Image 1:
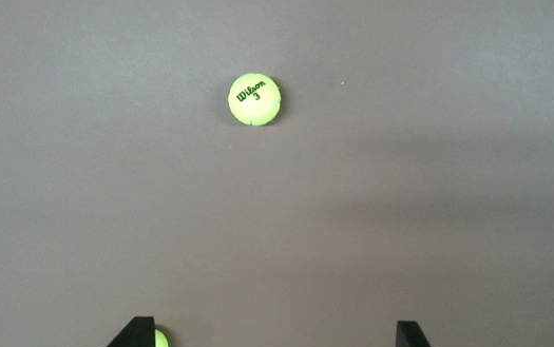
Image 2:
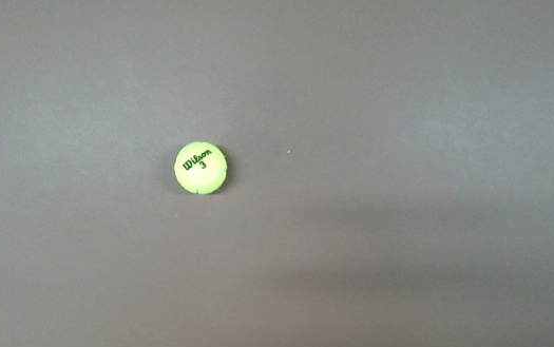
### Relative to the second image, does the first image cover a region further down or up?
down

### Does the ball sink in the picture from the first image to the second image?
yes

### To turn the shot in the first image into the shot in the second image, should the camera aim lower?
no

